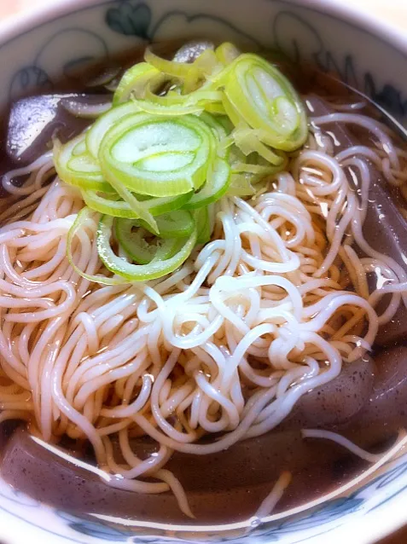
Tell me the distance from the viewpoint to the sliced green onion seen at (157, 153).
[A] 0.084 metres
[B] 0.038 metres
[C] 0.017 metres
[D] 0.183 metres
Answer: D
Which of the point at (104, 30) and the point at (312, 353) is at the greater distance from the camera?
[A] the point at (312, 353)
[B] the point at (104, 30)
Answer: B
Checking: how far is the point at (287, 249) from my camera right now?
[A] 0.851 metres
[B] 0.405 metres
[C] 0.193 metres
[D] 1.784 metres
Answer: C
